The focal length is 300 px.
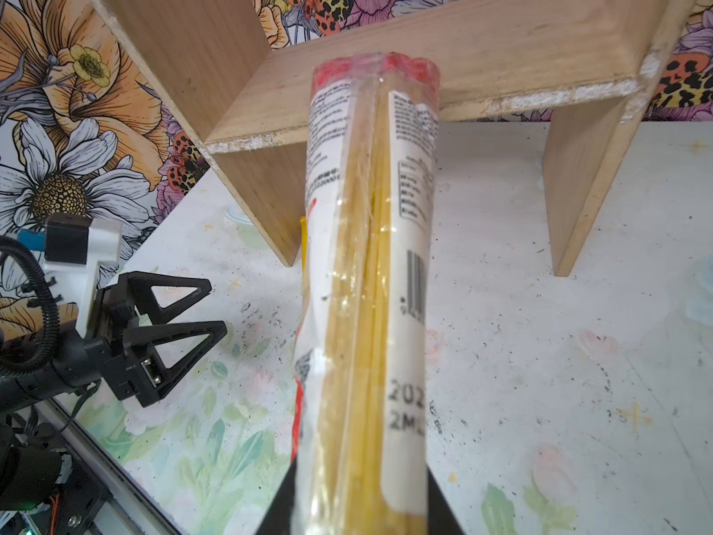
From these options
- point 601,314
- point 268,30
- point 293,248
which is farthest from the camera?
point 268,30

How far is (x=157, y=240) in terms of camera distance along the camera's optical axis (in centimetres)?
65.7

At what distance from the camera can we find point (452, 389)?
32.2 cm

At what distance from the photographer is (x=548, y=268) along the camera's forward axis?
1.205ft

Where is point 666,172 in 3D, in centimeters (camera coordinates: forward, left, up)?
(39.4, -40.4, 11.5)

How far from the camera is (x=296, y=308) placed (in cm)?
44.5

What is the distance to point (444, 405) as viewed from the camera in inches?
12.43

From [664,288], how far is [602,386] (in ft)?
0.428

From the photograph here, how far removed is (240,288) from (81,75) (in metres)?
0.512

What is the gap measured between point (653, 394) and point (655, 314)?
3.22 inches

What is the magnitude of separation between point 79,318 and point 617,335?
1.676 ft

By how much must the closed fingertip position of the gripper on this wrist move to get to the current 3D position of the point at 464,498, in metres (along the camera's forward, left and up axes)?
(0.176, -0.102, -0.146)

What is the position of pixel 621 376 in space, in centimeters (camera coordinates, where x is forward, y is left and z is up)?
(28.6, -26.0, -10.0)

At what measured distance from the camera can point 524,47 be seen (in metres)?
0.255

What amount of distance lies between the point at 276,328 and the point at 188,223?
37.5 centimetres

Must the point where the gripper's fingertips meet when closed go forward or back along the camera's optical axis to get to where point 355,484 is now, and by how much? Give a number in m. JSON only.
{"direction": "back", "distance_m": 0.036}

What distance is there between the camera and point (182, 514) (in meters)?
0.332

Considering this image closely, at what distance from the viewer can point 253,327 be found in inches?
17.71

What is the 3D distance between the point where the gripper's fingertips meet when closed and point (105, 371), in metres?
0.266

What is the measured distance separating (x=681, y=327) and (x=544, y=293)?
121 mm

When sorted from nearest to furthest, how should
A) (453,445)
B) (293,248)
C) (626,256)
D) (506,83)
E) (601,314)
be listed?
(506,83)
(453,445)
(601,314)
(626,256)
(293,248)

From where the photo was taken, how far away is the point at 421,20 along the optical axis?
344 millimetres

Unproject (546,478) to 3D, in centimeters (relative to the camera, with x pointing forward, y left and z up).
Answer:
(25.9, -17.2, -17.8)

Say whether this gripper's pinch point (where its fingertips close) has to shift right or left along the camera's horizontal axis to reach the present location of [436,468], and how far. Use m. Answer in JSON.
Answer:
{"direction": "right", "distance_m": 0.080}

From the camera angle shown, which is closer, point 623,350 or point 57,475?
point 623,350

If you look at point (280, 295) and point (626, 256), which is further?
point (280, 295)

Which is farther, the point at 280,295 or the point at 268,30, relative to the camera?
the point at 268,30
